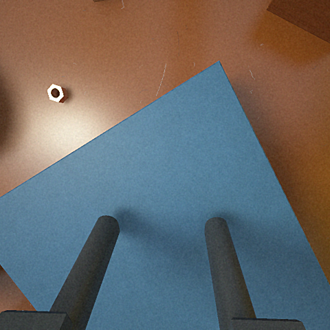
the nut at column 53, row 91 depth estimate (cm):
16.0
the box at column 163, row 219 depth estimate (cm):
12.2
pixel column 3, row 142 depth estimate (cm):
17.9
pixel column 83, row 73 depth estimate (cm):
15.8
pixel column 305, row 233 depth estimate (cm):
16.2
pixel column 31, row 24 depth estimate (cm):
15.5
